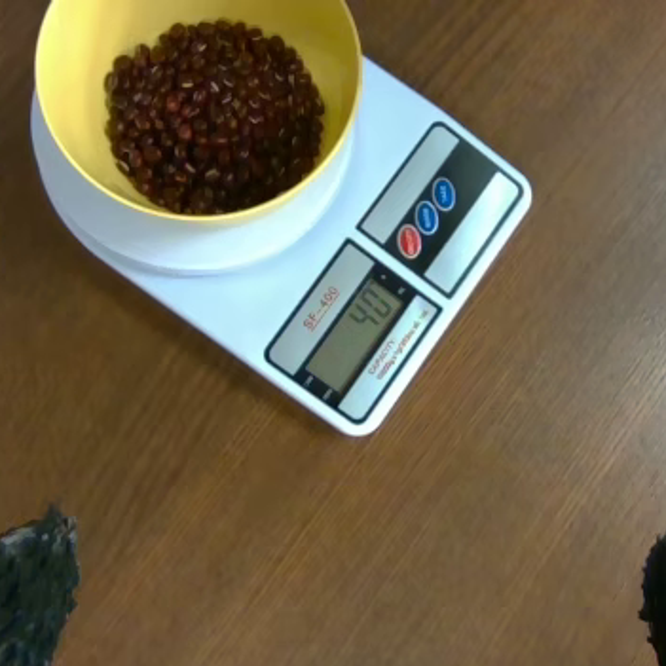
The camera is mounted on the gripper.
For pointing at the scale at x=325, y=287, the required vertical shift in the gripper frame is down.
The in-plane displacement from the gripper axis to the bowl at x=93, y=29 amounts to 4.3 in to the left and 3.0 in up.
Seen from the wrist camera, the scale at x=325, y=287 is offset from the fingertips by 0.8 in to the left.
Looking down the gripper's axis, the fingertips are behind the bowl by 7.9 in.
